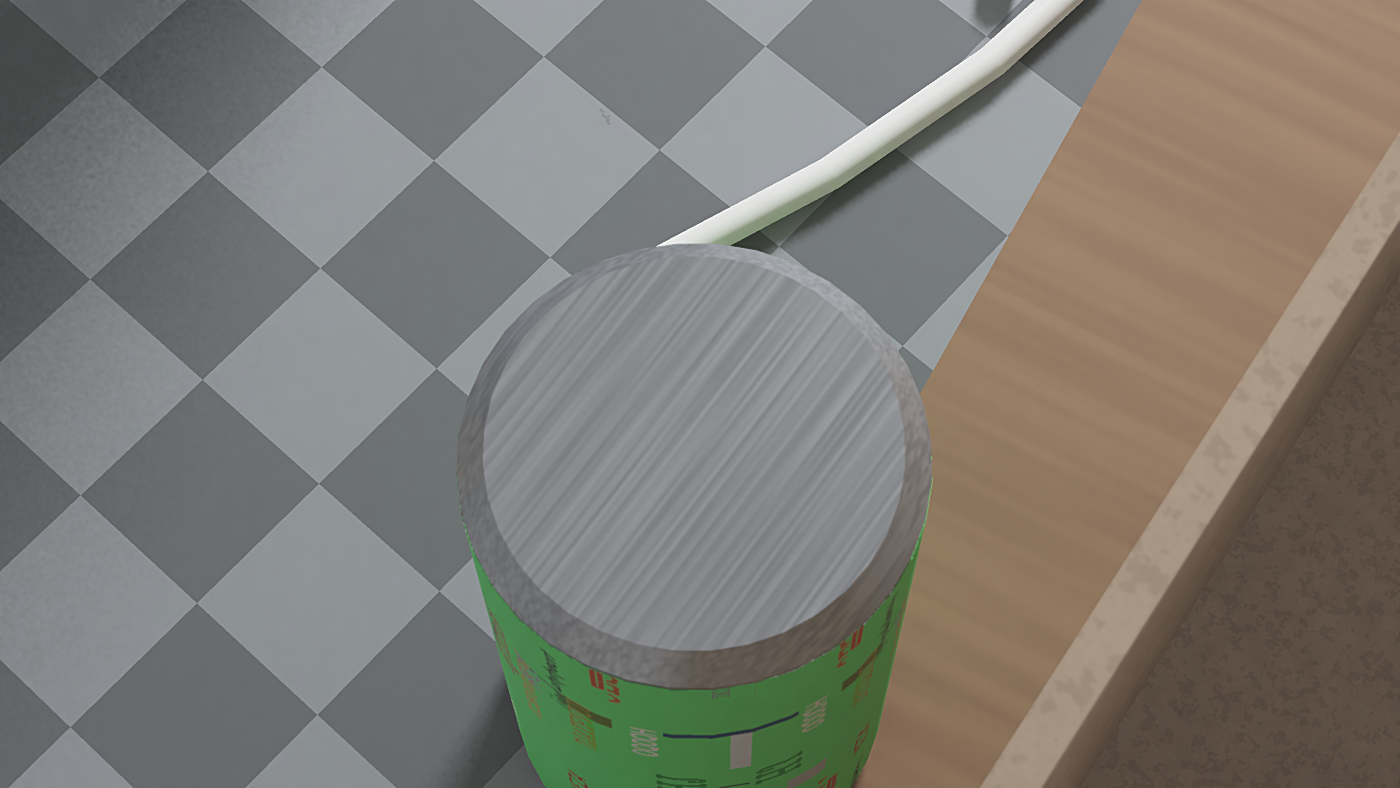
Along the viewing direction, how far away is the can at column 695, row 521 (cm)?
34.7 cm
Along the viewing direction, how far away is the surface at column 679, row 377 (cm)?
35.5 cm
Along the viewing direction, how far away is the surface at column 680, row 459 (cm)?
35.1 cm
